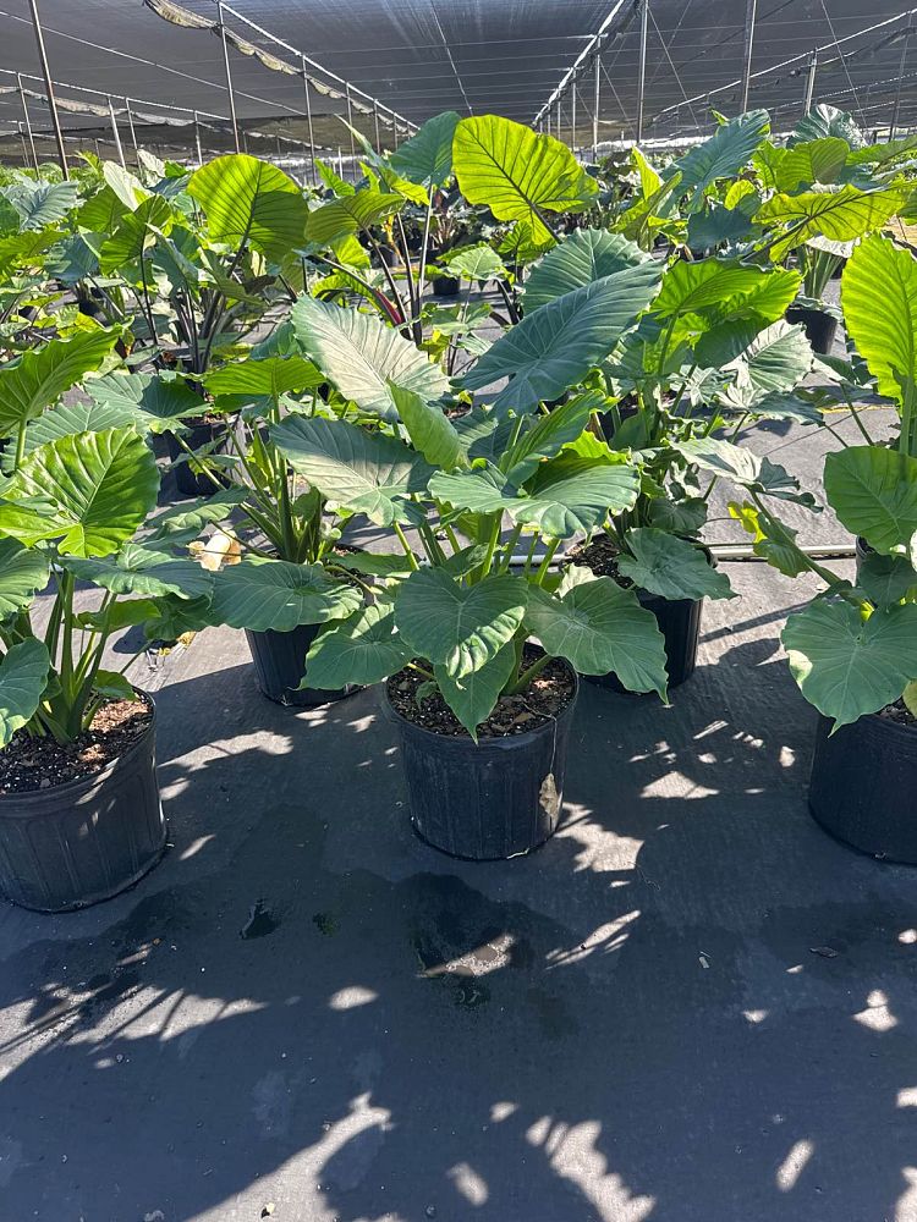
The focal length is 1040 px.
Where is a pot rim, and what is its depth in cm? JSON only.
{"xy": [490, 741], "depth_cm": 173.9}
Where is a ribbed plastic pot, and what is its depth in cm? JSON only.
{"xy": [484, 786], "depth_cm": 179.1}
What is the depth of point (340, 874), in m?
1.86
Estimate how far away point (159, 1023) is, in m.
1.61
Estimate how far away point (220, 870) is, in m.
1.88
